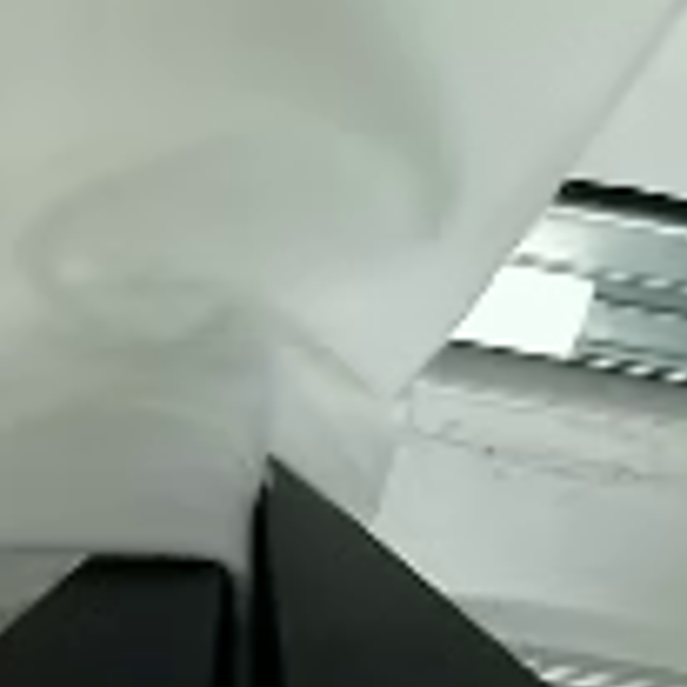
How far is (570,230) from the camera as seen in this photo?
0.343 meters

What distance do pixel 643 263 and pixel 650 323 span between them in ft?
0.052

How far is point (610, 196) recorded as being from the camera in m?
0.339

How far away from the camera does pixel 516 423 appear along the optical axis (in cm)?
36.8

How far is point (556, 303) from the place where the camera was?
0.353m

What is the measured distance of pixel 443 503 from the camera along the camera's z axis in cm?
37.9

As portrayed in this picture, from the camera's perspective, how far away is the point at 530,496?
1.240ft

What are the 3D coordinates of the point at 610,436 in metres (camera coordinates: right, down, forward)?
(0.063, 0.022, 0.371)

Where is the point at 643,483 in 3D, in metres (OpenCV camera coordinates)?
(0.072, 0.034, 0.377)

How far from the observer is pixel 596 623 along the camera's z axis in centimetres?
39.5

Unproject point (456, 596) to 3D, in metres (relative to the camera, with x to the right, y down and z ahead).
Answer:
(0.029, 0.064, 0.392)

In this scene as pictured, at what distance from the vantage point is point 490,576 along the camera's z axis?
389 mm

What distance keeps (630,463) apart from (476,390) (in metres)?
0.043

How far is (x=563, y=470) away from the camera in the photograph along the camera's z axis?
1.229 ft

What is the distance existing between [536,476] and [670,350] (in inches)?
1.77
